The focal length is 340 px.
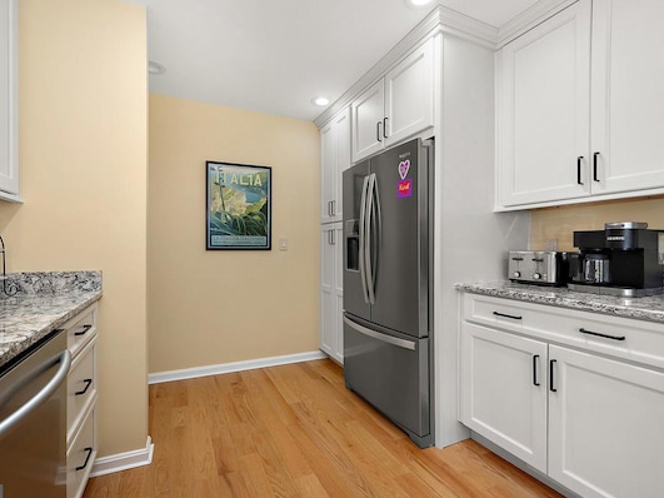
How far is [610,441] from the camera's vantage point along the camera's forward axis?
1.36m

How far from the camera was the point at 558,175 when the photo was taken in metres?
1.85

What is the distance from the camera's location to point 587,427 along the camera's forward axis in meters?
1.44

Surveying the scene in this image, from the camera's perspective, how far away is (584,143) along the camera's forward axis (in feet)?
5.70

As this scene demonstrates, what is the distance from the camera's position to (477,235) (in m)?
2.06

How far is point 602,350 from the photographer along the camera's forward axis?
4.56 feet

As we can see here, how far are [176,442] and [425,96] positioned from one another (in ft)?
8.18

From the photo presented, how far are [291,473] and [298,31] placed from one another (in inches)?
98.1

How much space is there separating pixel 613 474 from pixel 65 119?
2823mm

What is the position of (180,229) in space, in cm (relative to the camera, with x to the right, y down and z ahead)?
(-134, -17, 292)

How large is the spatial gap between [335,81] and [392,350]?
206cm

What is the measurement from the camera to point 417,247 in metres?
1.93

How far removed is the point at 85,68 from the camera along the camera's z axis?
5.30ft

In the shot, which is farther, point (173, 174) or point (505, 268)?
point (173, 174)

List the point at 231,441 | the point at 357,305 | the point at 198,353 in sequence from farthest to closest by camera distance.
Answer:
the point at 198,353
the point at 357,305
the point at 231,441

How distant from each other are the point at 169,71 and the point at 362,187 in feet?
5.50

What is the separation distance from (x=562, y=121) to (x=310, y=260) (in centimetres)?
231

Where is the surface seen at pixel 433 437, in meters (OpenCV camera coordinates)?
(0.57, 1.07, 1.97)

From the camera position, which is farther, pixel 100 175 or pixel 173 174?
pixel 173 174

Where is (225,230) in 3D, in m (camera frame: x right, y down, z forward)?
(-0.99, -0.17, 3.08)

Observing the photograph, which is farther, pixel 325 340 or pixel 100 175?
pixel 325 340

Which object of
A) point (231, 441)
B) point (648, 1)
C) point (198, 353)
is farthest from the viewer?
point (198, 353)

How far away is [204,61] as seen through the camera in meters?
2.34
